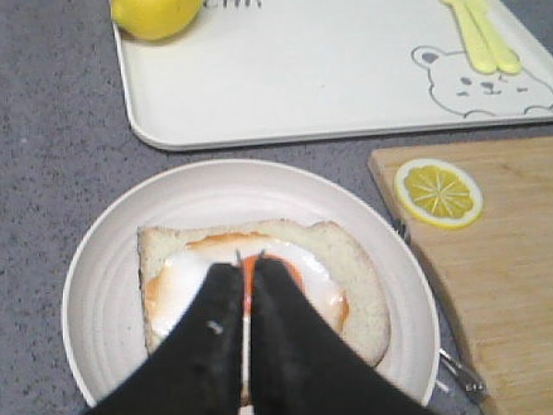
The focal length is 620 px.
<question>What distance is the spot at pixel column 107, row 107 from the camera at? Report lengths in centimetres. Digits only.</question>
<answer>44.2</answer>
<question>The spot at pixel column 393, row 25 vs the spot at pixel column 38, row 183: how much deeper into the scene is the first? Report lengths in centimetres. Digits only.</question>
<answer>17.4</answer>
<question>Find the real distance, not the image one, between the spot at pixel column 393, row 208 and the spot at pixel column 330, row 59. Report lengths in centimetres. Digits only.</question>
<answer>16.6</answer>
